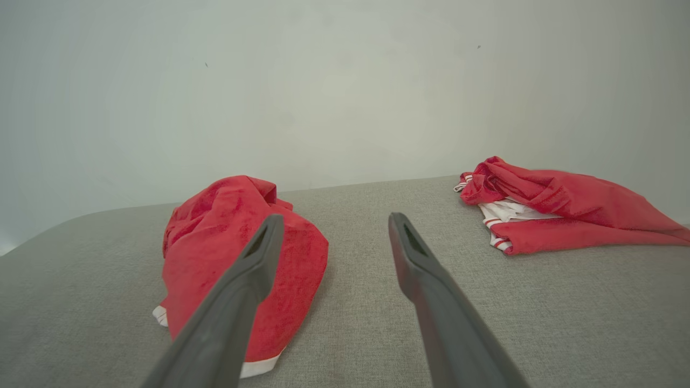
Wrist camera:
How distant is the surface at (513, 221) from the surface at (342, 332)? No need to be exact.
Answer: 22 cm or so.
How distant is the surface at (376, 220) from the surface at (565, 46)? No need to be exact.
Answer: 54 cm or so.
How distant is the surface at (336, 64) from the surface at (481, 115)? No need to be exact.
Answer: 33 cm or so.
